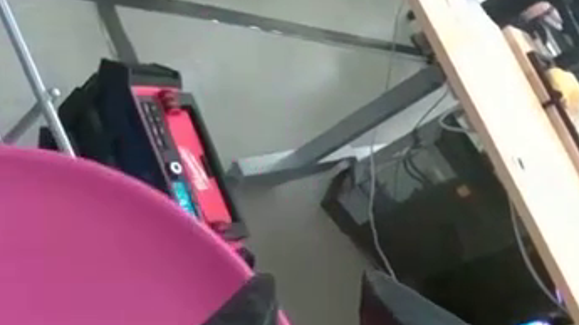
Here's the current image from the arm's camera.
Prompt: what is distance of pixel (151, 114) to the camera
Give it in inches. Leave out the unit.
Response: 42.3

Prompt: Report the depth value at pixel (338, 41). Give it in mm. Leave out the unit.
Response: 2841

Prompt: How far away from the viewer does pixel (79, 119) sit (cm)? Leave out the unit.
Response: 115.5

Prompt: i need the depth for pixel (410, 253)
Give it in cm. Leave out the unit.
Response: 201.3

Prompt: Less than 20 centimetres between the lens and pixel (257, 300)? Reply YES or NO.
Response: YES

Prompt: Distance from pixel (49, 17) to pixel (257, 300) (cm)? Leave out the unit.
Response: 165.2

